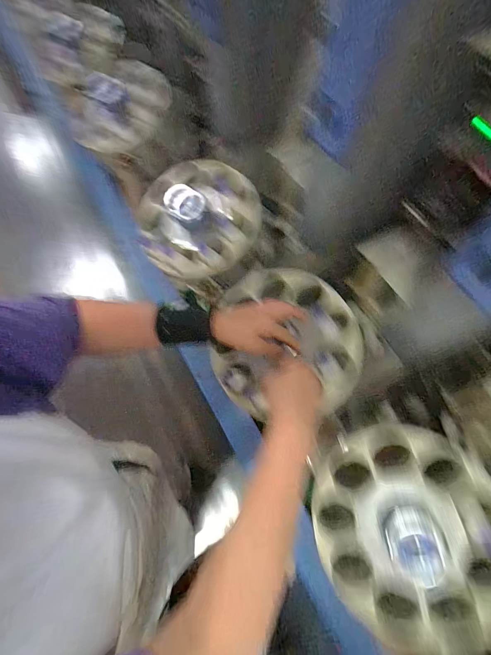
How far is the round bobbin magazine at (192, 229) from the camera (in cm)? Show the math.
Opposite edges: (137, 221), (262, 221)
True size ≈ 25.6 cm
Apparent size = 262 - 137 = 125 px
Focal length ≈ 300 px
Depth = focal length * true size / apparent size = 300 * 25.6 / 125 = 61.4 cm
